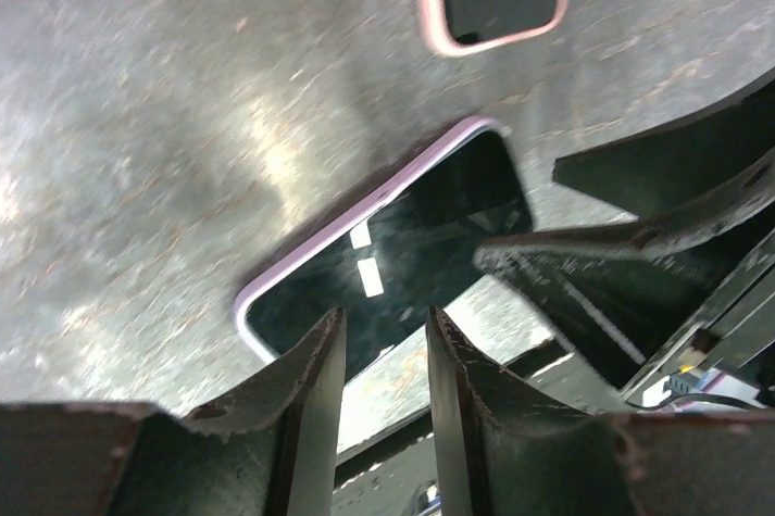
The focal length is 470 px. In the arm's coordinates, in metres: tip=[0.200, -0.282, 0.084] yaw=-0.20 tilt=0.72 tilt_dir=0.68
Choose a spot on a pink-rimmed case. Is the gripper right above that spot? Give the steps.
Pink-rimmed case: pixel (472, 125)
Spot straight below the gripper: (306, 254)
Offset right in the image ≈ 0.085 m
Offset up in the image ≈ 0.053 m
Image right, in the arm's axes = (cos(yaw), sin(yaw)) = (cos(-0.20), sin(-0.20)) = (0.980, -0.199)
Image up, in the arm's axes = (-sin(yaw), cos(yaw)) = (0.199, 0.980)
Move = offset right × image right + offset up × image up = 0.085 × (0.980, -0.199) + 0.053 × (0.199, 0.980) = (0.094, 0.035) m
Target = tip + move = (0.200, -0.282) + (0.094, 0.035) = (0.294, -0.247) m
Distance to move = √(0.094² + 0.035²) = 0.100 m
Lined up (within 0.02 m)? 0.100 ≥ 0.02, so no
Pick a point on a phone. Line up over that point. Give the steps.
Phone: pixel (383, 265)
Spot straight below the gripper: (306, 254)
Offset right in the image ≈ 0.040 m
Offset up in the image ≈ -0.013 m
Image right, in the arm's axes = (cos(yaw), sin(yaw)) = (cos(-0.20), sin(-0.20)) = (0.980, -0.199)
Image up, in the arm's axes = (-sin(yaw), cos(yaw)) = (0.199, 0.980)
Move = offset right × image right + offset up × image up = 0.040 × (0.980, -0.199) + (-0.013) × (0.199, 0.980) = (0.037, -0.021) m
Target = tip + move = (0.200, -0.282) + (0.037, -0.021) = (0.237, -0.303) m
Distance to move = √(0.037² + (-0.021)²) = 0.043 m
Lined up to begin with (within 0.02 m)? 0.043 ≥ 0.02, so no
